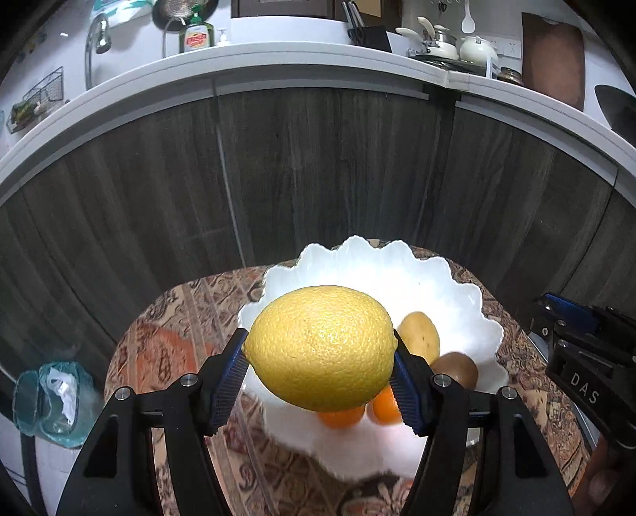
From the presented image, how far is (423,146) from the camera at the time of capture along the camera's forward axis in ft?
1.447

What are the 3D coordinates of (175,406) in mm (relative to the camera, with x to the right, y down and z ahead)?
(-43, 42, 58)

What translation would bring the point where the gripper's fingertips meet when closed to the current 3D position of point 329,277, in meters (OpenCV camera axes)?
(0.018, -0.025, 0.183)

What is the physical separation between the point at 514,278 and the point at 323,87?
476mm

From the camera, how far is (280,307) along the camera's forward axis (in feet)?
0.312

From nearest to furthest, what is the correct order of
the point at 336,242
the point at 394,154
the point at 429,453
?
the point at 429,453
the point at 394,154
the point at 336,242

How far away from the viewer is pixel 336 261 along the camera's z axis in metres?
0.317

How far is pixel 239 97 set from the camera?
27.3cm

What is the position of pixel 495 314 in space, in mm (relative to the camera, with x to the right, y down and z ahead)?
(281, 71, 302)

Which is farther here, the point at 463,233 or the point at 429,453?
the point at 463,233

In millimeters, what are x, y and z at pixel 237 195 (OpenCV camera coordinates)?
(-128, -123, 376)

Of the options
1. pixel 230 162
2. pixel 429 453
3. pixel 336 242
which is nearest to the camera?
pixel 429 453

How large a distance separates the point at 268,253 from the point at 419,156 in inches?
15.14

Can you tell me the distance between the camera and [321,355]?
8.1cm

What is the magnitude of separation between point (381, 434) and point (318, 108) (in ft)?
1.447

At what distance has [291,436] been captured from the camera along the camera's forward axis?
159mm

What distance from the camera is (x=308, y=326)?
86 millimetres

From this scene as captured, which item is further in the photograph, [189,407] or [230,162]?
[230,162]

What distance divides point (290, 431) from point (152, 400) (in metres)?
0.137

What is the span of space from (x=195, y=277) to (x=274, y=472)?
0.378 m

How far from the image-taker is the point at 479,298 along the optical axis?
0.249 metres

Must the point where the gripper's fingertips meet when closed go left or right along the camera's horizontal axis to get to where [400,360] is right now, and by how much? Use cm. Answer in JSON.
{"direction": "right", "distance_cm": 3.4}

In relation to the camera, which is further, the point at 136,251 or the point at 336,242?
the point at 336,242

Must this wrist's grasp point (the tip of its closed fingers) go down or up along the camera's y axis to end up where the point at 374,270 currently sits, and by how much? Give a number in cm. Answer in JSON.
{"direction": "up", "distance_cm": 3.4}

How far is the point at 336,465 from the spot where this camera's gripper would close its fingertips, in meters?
0.111

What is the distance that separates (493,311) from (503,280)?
124 mm

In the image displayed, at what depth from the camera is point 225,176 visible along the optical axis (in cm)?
34.8
